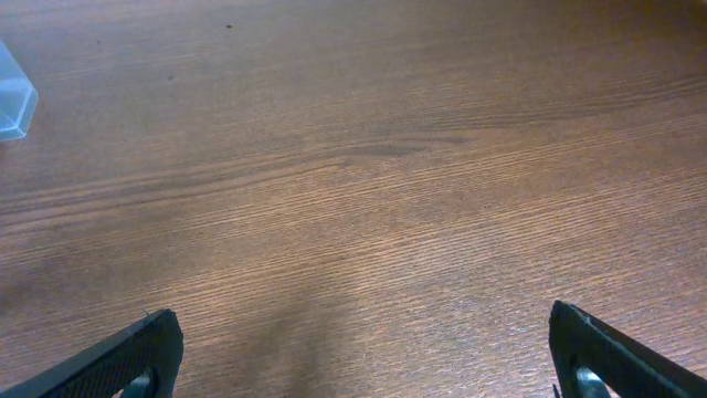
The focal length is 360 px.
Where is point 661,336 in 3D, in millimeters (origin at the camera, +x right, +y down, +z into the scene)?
(173, 77, 197)

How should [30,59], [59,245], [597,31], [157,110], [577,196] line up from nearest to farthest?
[59,245] → [577,196] → [157,110] → [30,59] → [597,31]

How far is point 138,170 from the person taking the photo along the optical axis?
26.4 centimetres

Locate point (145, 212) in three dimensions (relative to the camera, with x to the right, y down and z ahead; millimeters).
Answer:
(-140, 10, 243)

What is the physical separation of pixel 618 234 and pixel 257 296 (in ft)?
0.772

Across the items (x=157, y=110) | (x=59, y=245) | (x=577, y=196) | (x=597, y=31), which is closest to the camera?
(x=59, y=245)

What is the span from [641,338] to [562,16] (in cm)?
36.1

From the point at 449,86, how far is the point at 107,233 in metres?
0.293

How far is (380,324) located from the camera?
200mm

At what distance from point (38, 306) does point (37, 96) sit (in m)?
0.209

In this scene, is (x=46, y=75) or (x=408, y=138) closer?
(x=408, y=138)

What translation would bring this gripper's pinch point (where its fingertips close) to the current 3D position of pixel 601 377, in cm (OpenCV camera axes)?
(5.3, 0.3, -2.0)

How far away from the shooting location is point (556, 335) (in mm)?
91

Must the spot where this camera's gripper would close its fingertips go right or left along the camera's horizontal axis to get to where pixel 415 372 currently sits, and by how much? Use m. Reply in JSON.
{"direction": "right", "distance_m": 0.034}

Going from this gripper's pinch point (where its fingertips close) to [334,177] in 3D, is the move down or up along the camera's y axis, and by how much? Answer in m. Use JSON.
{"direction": "up", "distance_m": 0.049}

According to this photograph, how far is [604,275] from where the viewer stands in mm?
218

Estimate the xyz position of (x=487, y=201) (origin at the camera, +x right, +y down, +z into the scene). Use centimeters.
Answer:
(9.6, 0.3, 25.0)

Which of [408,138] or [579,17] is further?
[579,17]

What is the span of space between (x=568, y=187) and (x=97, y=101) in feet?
1.279

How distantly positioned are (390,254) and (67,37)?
0.406 meters

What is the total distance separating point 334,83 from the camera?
12.82 inches

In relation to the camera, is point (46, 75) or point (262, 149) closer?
point (262, 149)

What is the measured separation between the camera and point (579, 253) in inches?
8.93

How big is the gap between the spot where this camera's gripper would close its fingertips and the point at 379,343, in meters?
0.110

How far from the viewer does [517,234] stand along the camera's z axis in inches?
9.23

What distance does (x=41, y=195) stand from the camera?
25.0 cm

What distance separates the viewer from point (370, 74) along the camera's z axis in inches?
13.15
